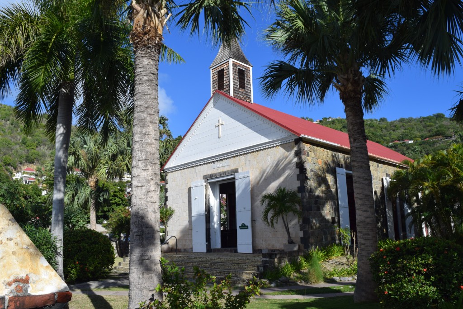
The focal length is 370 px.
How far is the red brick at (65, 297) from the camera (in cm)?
217.6
